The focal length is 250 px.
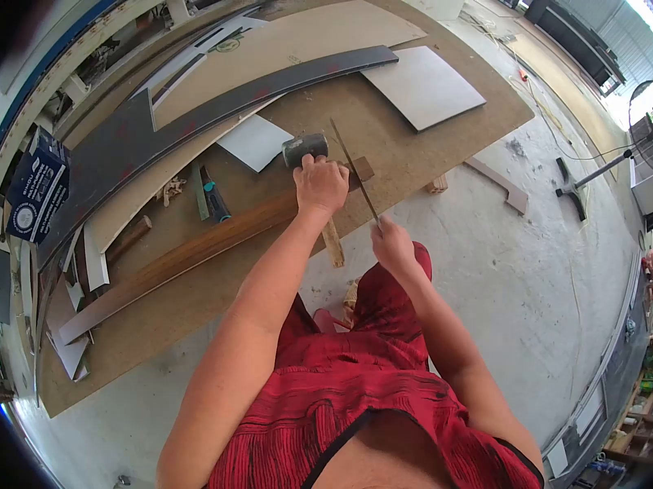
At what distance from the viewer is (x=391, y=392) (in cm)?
20.4

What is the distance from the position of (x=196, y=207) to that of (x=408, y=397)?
48.5 centimetres

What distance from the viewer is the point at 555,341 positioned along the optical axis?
0.964m

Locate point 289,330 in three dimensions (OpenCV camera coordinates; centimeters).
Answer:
(-8.1, 18.8, 51.9)

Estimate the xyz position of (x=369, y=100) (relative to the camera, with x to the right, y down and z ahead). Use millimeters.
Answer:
(98, -344, 522)

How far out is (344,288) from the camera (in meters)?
1.009

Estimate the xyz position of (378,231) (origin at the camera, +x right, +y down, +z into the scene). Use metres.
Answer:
(0.090, -0.022, 0.430)

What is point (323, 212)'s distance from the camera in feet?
1.246

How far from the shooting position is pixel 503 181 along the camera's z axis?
1.152m

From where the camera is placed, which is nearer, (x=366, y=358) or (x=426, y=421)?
(x=426, y=421)

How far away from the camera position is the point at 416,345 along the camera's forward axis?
0.452 meters

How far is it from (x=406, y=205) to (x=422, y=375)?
3.079 ft

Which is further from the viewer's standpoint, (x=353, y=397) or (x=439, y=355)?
(x=439, y=355)

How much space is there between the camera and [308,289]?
102.5 cm

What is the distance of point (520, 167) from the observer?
1.195m

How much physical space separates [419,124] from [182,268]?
0.581 m

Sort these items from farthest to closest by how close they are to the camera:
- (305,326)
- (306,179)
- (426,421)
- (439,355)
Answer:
(305,326)
(306,179)
(439,355)
(426,421)

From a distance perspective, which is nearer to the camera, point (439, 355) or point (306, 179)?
point (439, 355)

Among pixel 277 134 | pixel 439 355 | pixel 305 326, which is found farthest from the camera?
pixel 305 326

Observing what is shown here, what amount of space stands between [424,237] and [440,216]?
143 millimetres

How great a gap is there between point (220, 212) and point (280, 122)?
0.801 feet

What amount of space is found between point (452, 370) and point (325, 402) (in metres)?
0.235

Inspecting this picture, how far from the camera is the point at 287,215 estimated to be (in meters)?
0.420
